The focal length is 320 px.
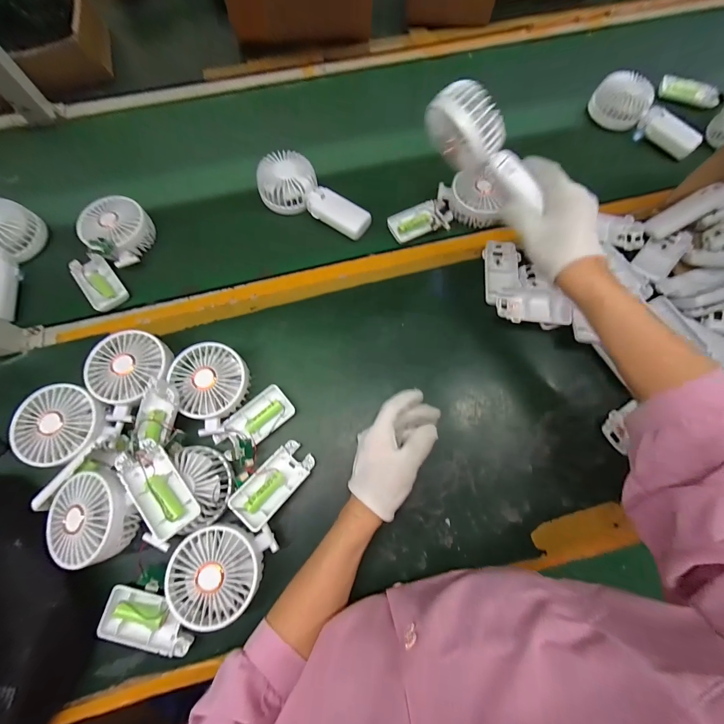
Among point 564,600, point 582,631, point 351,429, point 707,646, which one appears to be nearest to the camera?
point 707,646

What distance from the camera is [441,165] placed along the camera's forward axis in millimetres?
480

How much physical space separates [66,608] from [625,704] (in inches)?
18.27

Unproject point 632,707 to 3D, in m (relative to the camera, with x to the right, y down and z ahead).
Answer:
(0.149, 0.190, 0.175)

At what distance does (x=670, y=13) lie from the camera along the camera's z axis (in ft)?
2.068

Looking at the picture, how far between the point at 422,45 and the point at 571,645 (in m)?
0.920

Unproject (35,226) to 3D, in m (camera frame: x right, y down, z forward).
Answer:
(-0.476, -0.197, 0.464)

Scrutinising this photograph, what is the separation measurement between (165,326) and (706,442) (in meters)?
0.582

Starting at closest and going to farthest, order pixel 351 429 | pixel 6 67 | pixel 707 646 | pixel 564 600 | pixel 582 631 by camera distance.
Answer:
pixel 707 646 < pixel 582 631 < pixel 564 600 < pixel 351 429 < pixel 6 67

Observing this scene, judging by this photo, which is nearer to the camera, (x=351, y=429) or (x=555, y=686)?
(x=555, y=686)

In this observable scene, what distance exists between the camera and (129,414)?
36.7 cm

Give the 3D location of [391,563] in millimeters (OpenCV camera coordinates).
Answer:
(33, 222, 351)

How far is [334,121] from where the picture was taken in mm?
584

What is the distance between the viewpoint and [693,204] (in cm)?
43.3

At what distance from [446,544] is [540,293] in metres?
0.344

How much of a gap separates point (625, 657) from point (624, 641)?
1.1 cm

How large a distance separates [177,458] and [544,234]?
1.478 feet

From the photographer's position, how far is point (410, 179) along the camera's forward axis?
19.28 inches

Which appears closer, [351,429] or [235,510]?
[235,510]

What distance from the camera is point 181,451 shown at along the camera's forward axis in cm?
34.4

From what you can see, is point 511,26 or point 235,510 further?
point 511,26

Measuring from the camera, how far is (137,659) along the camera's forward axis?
0.324 meters

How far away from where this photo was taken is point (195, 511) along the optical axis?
1.038 feet
